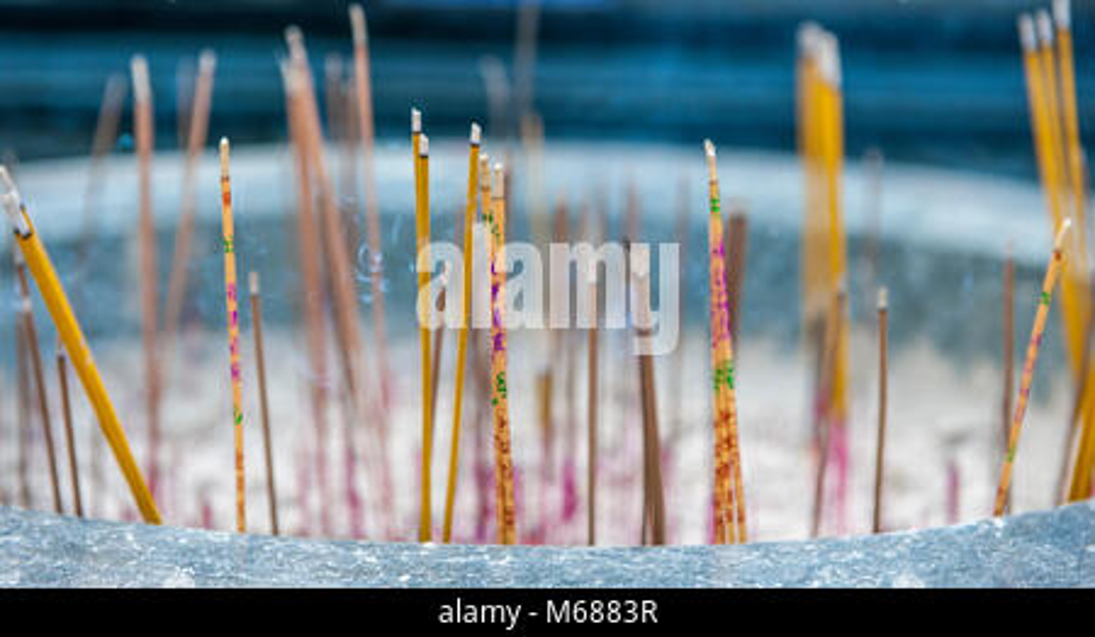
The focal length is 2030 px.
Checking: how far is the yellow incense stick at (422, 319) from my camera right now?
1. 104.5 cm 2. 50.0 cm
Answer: 1. 104.5 cm
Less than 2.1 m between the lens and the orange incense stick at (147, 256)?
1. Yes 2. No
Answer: 1. Yes
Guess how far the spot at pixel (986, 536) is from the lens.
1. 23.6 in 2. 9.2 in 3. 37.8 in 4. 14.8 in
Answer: 3. 37.8 in
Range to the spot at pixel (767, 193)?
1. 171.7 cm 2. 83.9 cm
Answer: 1. 171.7 cm
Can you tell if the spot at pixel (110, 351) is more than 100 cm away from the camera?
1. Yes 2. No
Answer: 1. Yes
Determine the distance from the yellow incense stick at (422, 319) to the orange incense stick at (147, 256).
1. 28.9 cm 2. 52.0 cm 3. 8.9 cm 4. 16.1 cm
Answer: 1. 28.9 cm
